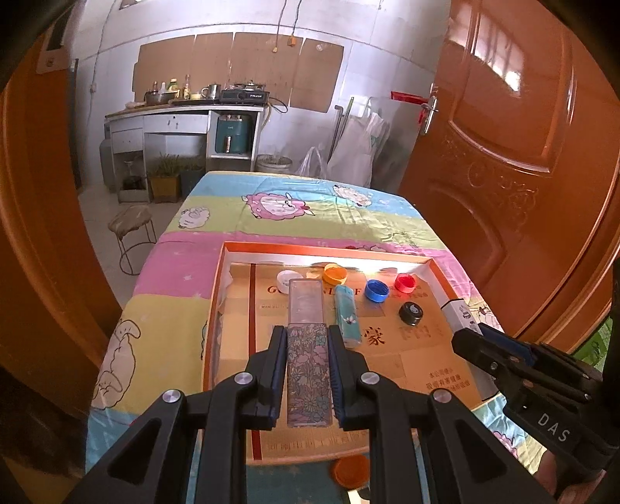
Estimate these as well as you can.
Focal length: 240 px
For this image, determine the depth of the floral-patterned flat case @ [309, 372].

About 10.1 centimeters

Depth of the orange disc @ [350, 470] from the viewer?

About 13.1 centimeters

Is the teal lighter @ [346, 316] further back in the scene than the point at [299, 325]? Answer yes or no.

Yes

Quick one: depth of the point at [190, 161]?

About 154.4 centimeters

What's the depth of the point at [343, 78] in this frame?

About 148.1 centimeters

